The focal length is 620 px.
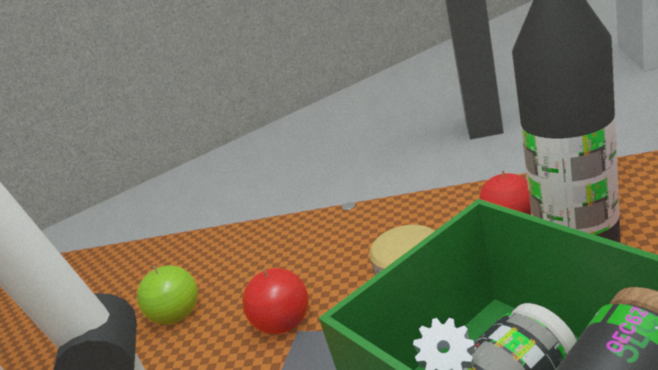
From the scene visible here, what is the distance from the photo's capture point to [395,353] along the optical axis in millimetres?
557

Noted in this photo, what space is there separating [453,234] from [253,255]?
35.0 cm

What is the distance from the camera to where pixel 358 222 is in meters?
0.842

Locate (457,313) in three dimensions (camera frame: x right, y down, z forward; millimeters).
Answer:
(125, 125, 600)

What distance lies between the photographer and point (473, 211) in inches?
22.78

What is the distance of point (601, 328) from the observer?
39.1 cm

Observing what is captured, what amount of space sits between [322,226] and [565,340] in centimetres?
41.7

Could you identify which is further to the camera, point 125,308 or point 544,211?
point 544,211

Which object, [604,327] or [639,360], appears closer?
[639,360]

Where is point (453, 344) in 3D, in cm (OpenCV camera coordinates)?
(9.3, 11.9, 45.9)

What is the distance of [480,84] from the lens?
2806 mm

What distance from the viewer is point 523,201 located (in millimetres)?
713

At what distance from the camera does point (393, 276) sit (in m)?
0.531

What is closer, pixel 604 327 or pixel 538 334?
pixel 604 327

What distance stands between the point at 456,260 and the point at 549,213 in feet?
0.417

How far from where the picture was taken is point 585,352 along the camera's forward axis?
383 millimetres

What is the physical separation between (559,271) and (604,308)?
0.135m

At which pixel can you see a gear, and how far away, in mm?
[444, 340], 463 mm
